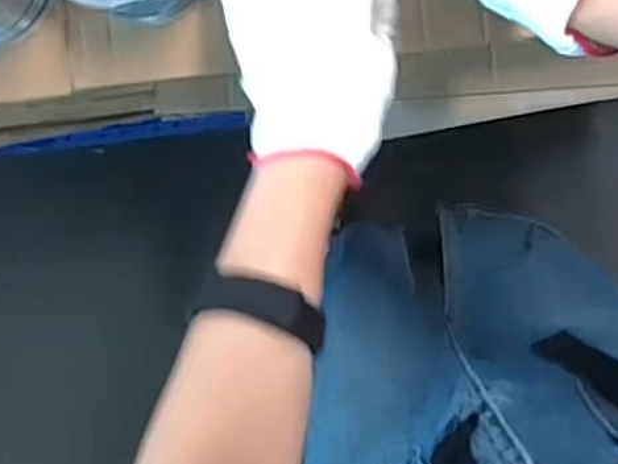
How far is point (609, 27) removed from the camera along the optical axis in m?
0.388

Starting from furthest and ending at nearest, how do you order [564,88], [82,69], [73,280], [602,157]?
[73,280]
[602,157]
[564,88]
[82,69]

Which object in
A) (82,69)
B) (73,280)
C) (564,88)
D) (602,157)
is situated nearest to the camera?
(82,69)

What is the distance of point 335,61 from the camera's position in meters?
0.437

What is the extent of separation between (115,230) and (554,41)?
5.193ft

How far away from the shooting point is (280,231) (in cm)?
40.4

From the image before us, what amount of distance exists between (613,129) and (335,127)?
1.048m

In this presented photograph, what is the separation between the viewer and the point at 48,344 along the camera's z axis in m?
1.941

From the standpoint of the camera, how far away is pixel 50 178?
5.585 ft

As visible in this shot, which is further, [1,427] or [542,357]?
[1,427]

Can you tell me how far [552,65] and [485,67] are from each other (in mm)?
55

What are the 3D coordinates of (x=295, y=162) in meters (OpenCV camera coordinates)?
(-0.008, -0.038, 0.414)

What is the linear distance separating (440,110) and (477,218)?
40.4 centimetres

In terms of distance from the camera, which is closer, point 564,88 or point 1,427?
point 564,88

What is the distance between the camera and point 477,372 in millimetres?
618

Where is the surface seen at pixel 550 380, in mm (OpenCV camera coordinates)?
(167, 101, 559)

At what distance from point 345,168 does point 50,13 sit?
1.013ft

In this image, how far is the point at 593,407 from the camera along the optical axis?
49.3 cm

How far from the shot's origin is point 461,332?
744 mm

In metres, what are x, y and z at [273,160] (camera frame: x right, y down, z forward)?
(-0.020, -0.040, 0.418)

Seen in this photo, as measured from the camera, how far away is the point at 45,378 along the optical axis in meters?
1.962

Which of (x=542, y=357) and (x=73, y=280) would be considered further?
(x=73, y=280)

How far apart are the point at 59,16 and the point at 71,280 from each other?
140.7 centimetres
